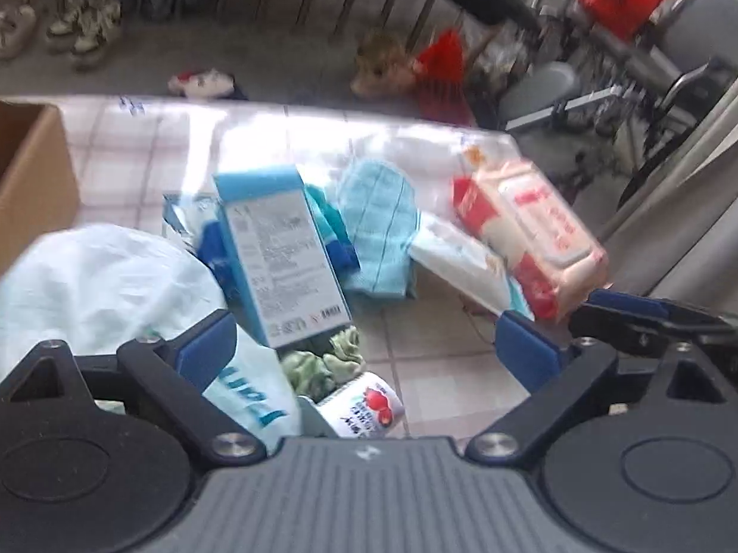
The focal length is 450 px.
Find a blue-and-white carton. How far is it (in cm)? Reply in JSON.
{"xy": [279, 259], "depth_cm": 30.4}
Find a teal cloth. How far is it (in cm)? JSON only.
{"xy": [380, 217], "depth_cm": 40.9}
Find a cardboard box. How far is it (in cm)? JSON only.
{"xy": [35, 175], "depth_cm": 26.0}
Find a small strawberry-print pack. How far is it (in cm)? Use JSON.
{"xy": [363, 408], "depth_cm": 26.6}
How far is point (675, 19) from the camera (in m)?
1.207
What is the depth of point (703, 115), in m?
0.999
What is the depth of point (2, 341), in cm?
15.5
